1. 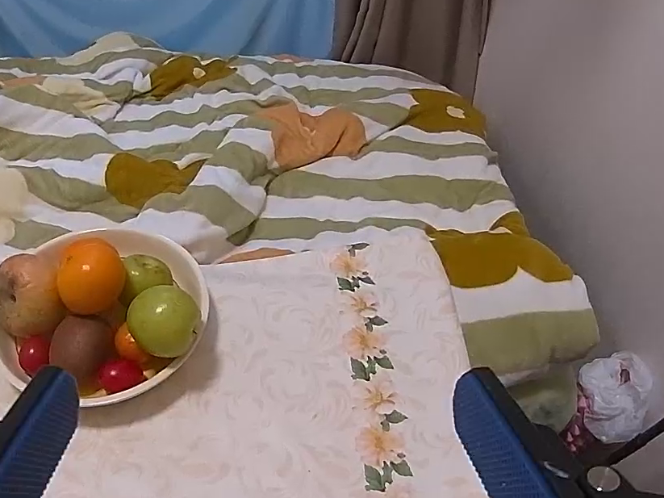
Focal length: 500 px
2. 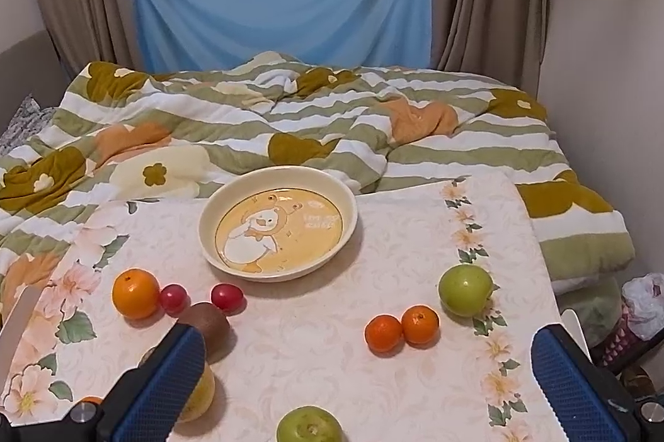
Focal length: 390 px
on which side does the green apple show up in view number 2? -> right
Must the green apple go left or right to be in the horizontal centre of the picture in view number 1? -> right
